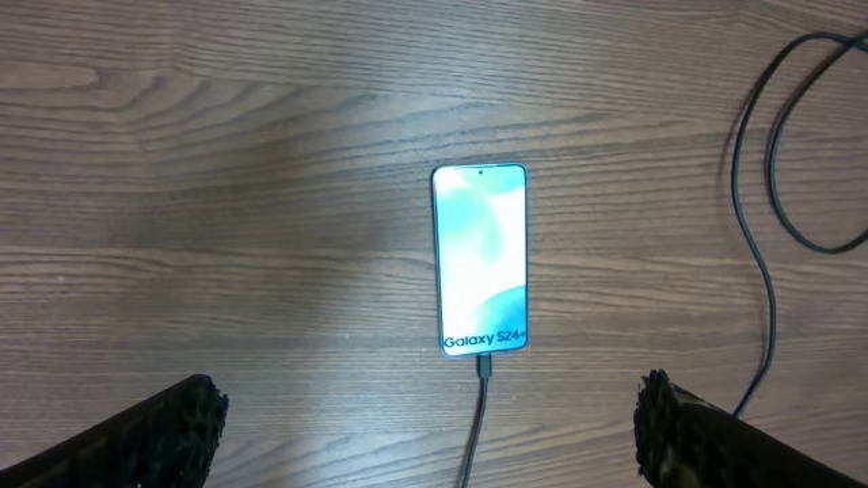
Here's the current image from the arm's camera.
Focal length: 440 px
What forward advance puts the fingertips level with the phone? Answer: Roughly 9.6 inches.
Hey, is the hand aimed at the phone to within about 2 inches? (yes/no) Answer: No.
